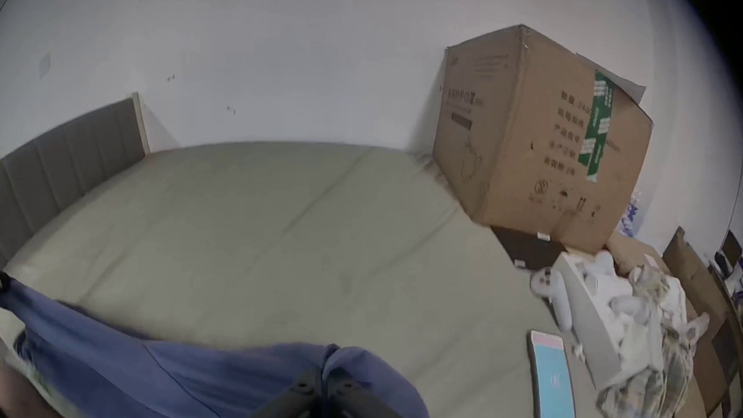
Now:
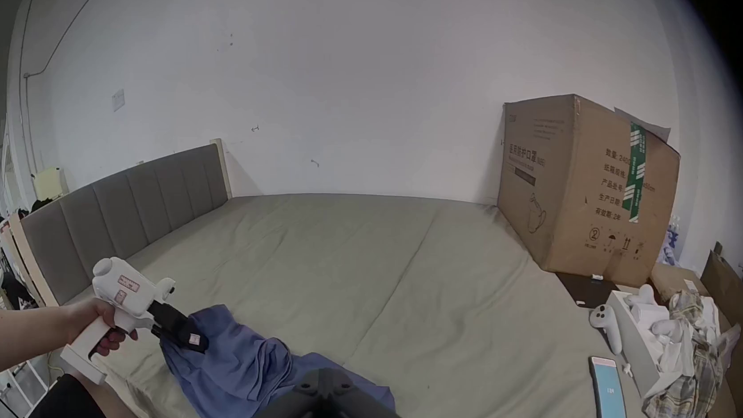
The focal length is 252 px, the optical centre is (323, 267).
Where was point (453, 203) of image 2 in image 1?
[381, 150]
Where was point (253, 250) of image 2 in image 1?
[145, 207]
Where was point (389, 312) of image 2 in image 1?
[261, 270]
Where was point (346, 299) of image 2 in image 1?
[217, 255]
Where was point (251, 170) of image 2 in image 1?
[167, 122]
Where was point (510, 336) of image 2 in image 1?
[418, 303]
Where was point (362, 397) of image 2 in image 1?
on the gripper
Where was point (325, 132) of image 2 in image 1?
[243, 77]
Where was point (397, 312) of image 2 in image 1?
[271, 270]
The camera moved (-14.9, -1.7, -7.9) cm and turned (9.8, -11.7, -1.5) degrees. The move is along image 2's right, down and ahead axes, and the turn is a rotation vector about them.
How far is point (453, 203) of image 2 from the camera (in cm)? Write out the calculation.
In image 1: (381, 150)
Lens distortion: too large to triangulate
Depth by eye ≈ 105.4 cm
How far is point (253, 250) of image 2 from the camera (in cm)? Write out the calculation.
In image 1: (145, 207)
Lens distortion: too large to triangulate
Depth by eye ≈ 77.6 cm
